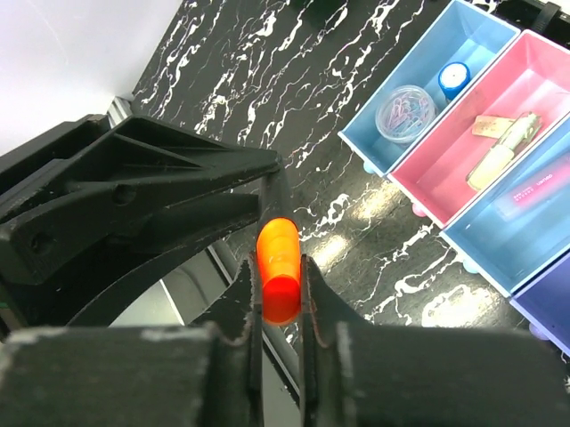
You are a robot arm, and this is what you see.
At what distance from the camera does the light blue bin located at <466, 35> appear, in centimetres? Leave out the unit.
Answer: 36.9
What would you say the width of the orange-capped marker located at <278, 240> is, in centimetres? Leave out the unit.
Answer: 1.4
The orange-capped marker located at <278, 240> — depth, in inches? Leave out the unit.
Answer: 5.3
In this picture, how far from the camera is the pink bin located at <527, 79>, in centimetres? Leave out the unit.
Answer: 34.4
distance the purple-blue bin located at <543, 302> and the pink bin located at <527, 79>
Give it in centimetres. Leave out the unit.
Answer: 21.8
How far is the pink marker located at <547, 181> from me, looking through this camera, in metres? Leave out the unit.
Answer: 0.318
